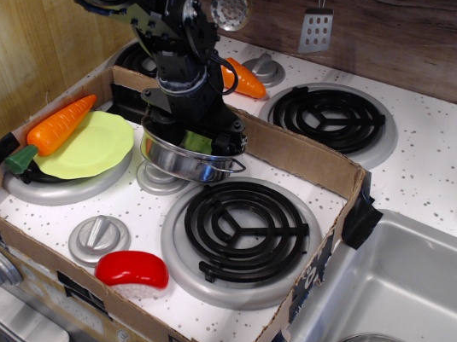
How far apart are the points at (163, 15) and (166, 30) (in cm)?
1.8
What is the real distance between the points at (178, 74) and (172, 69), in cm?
0.7
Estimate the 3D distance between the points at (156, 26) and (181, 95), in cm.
7.7
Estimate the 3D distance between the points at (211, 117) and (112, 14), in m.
0.138
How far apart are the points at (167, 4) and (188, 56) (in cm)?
5.8
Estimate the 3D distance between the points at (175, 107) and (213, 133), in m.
0.043
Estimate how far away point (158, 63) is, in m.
0.387
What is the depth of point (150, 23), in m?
0.329
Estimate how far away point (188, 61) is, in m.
0.376
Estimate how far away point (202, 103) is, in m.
0.425
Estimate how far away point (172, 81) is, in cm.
40.0
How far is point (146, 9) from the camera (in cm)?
31.2
